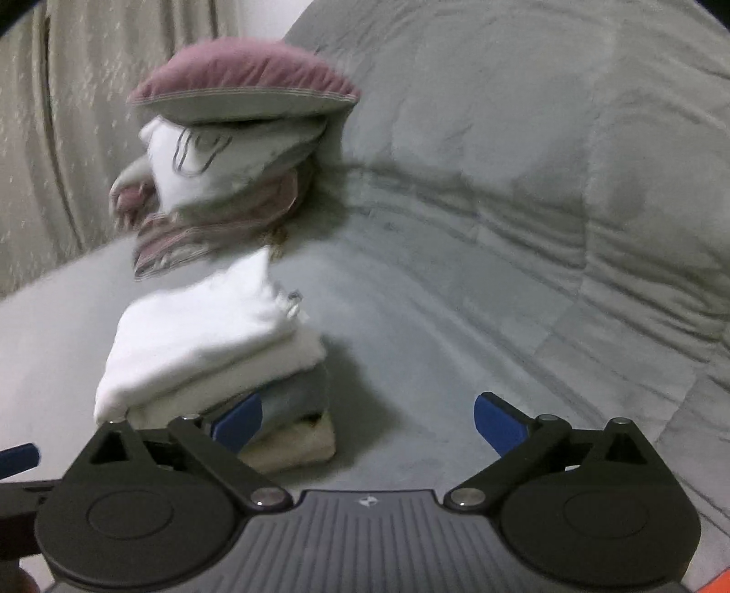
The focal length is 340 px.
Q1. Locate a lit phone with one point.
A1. I don't see any lit phone in this image.

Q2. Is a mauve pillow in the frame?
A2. Yes.

